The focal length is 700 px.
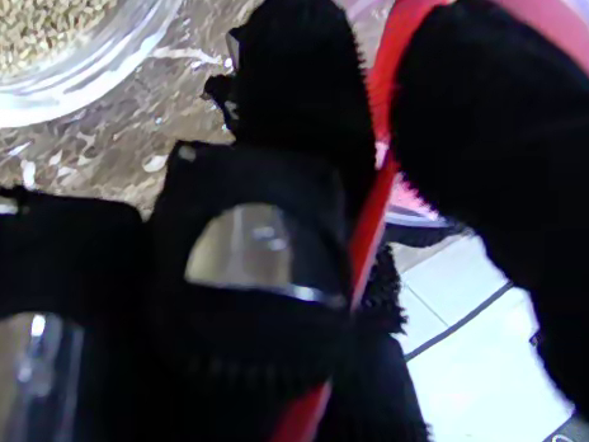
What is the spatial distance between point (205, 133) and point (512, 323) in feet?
2.556

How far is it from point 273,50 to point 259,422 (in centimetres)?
5.0

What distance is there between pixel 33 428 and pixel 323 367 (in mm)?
27

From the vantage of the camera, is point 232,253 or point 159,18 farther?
point 159,18

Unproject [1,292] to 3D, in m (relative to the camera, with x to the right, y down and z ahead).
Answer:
(-0.027, 0.007, 0.062)

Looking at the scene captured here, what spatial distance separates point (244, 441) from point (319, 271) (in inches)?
0.67

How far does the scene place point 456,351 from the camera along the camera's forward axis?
97.7cm

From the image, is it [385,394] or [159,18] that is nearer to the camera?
[385,394]

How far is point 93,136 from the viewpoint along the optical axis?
1.014 ft

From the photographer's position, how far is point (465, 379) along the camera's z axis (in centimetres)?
94.1

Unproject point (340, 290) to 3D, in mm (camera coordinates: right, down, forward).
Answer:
(4, 6, 68)

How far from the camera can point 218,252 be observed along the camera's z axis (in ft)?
0.212

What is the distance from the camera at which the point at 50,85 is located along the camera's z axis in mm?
167

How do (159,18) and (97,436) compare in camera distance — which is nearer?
(97,436)

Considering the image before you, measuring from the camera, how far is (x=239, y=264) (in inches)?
2.53

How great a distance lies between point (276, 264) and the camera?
0.065m

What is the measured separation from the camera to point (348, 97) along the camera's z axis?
0.092 meters

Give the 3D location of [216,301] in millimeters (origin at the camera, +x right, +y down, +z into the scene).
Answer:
(-7, 7, 63)

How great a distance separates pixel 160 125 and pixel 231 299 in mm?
285

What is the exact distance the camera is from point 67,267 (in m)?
0.065
